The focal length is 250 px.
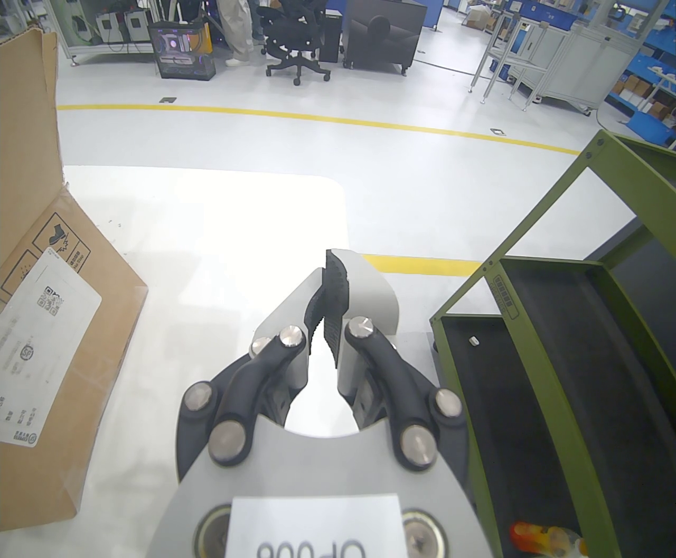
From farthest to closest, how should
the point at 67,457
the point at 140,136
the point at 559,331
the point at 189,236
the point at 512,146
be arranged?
the point at 512,146, the point at 140,136, the point at 559,331, the point at 189,236, the point at 67,457

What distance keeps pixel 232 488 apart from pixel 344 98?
8.728ft

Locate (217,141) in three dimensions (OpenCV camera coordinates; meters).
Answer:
(-0.704, -0.846, 1.648)

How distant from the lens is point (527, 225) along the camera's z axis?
51.6cm

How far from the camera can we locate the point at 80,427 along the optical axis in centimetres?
24.3

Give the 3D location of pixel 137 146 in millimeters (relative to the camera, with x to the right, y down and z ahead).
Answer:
(-1173, -778, 1554)

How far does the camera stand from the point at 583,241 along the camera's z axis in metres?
1.386

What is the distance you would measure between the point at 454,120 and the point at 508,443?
8.121 feet

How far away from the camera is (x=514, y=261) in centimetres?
60.5

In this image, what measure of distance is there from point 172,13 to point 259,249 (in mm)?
3071

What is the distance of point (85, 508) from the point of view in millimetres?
235

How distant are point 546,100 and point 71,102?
498.2cm

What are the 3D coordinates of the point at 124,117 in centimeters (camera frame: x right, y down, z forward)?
(-142.7, -109.7, 174.5)

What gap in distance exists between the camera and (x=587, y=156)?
0.392 metres

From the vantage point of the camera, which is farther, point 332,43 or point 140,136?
point 332,43

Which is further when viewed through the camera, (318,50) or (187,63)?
(318,50)

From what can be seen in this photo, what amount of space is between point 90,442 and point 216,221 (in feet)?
1.025

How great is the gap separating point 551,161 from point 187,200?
2.758 m

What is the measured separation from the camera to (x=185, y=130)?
1.702 meters

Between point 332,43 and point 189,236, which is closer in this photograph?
point 189,236

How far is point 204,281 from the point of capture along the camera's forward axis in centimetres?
35.5

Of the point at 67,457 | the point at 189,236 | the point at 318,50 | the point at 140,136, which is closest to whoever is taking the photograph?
the point at 67,457

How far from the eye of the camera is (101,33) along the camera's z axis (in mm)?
2280
